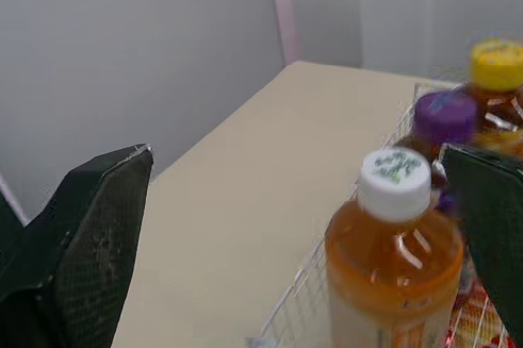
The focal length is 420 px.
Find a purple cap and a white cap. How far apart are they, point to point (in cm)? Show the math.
Purple cap: pixel (444, 118), depth ≈ 21.0 cm
White cap: pixel (394, 182), depth ≈ 17.1 cm
Gap across the image ≈ 4.6 cm
Depth gap = 21.0 − 17.1 = 3.9 cm
Total distance = √(gap across the image² + depth gap²) = √(4.6² + 3.9²) = 6.0 cm
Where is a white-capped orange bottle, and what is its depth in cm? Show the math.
Location: (392, 249)
Edge pixels: (326, 259), (461, 259)
Span in pixels = 461 − 326 = 135 px
Real span ≈ 6.1 cm
Depth = focal length × real span ÷ span in pixels = 420 × 6.1 ÷ 135 = 19.0 cm
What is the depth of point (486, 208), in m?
0.083
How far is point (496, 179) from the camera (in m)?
0.080
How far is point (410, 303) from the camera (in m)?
0.182
